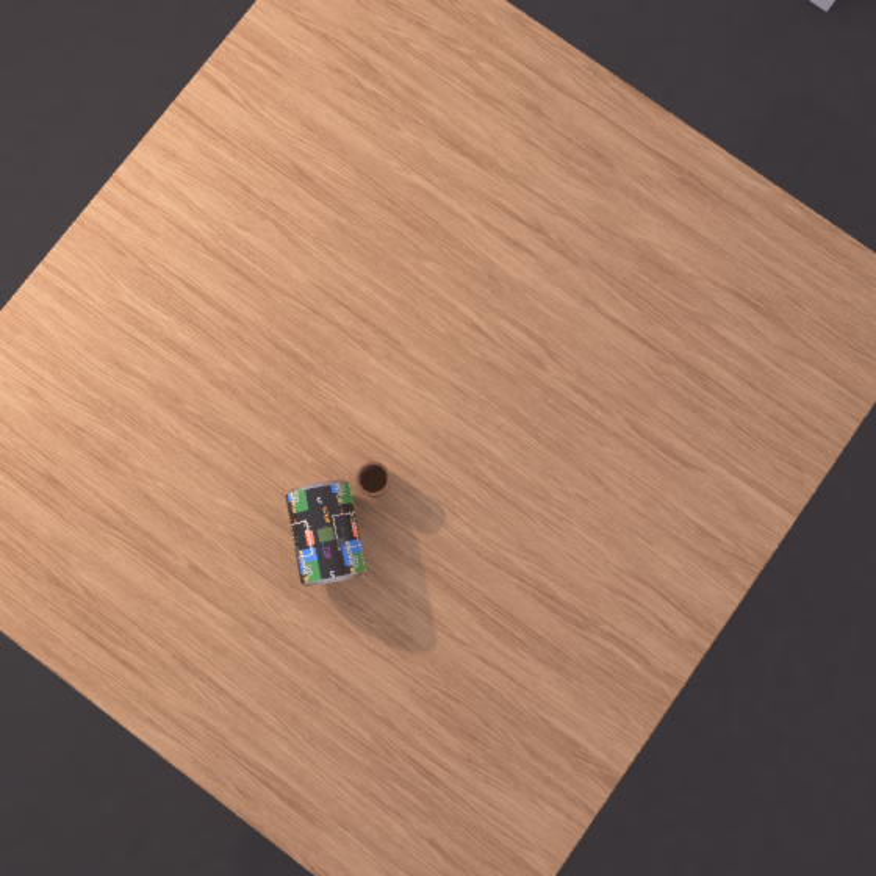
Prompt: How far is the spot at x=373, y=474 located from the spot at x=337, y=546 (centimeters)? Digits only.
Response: 11

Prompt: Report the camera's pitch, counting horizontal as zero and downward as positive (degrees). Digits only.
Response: 83

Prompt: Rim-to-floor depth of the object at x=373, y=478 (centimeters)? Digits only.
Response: 4

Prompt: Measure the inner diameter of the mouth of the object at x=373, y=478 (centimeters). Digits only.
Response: 3

